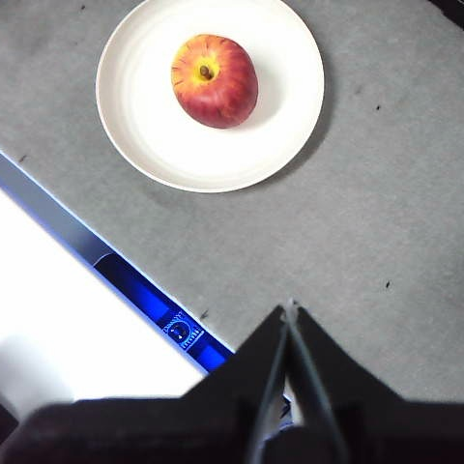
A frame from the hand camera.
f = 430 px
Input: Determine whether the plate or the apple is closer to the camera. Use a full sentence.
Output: Between the plate and the apple, the one closer to the camera is the apple.
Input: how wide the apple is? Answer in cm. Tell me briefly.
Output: For the apple, the width is 6.9cm.
